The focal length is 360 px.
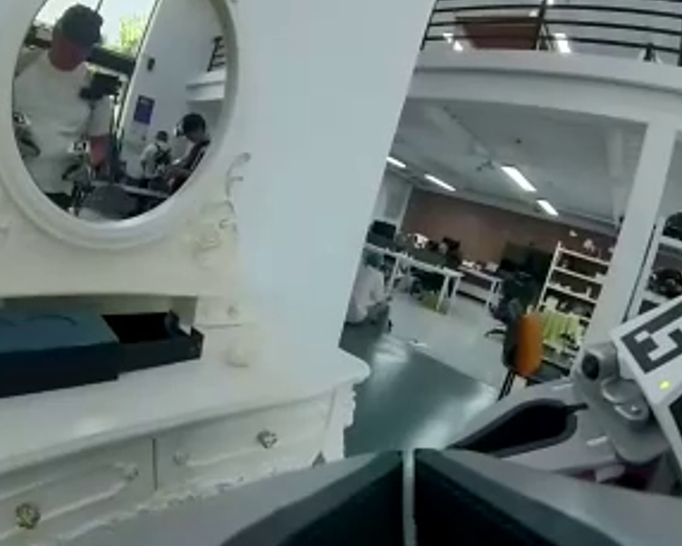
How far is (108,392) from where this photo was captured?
21.13 inches

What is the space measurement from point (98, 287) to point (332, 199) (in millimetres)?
845

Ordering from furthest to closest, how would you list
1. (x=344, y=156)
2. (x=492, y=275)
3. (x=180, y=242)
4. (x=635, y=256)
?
(x=492, y=275), (x=635, y=256), (x=344, y=156), (x=180, y=242)

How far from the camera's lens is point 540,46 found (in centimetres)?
334.9

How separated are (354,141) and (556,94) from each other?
2.869 meters

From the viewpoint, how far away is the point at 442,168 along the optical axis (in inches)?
210.67

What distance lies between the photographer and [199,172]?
897mm

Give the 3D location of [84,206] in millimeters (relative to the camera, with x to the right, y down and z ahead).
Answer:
(-569, -148, 726)

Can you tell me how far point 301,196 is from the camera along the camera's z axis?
119.5cm

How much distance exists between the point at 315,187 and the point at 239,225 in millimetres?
328

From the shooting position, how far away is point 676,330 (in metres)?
0.159

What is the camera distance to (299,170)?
1154mm

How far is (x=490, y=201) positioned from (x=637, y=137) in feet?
9.656

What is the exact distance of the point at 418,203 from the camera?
19.624ft

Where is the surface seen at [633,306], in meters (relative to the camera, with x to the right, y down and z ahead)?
(2.594, 0.292, 2.579)

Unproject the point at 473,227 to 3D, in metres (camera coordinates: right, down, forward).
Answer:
(2.233, -0.786, 5.801)

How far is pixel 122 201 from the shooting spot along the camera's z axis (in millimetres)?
796

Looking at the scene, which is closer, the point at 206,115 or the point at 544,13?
the point at 206,115

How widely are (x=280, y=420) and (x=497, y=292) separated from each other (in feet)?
18.630

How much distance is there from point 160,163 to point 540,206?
5.834 meters

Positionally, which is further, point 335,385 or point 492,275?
point 492,275

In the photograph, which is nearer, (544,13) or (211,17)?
(211,17)

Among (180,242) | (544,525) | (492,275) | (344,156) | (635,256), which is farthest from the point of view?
(492,275)
